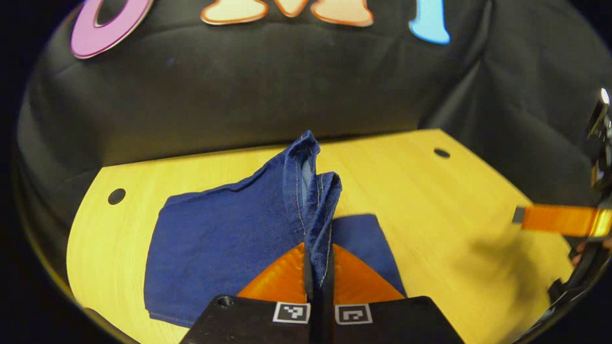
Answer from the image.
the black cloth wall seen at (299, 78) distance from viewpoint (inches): 14.1
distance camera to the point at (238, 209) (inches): 11.8
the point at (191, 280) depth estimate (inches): 7.8
